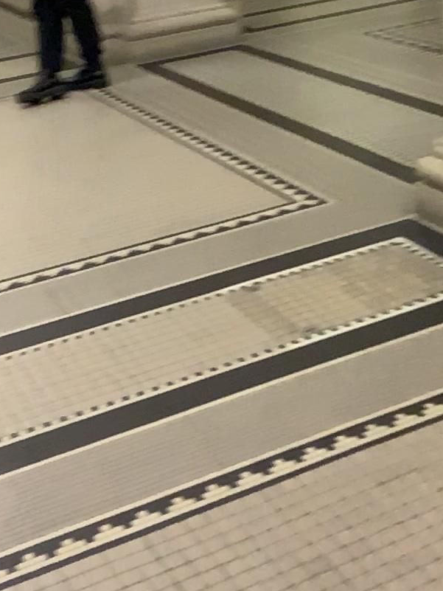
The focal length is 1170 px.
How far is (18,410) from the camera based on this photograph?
2973 millimetres

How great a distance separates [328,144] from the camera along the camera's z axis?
15.4 ft

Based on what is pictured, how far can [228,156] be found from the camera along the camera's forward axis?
469 centimetres

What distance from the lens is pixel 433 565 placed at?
2.24 metres

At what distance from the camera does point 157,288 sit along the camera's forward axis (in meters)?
3.59

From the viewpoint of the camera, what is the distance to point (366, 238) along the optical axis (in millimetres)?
3756

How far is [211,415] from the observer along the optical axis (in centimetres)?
284

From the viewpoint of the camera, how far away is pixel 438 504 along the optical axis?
2.41m
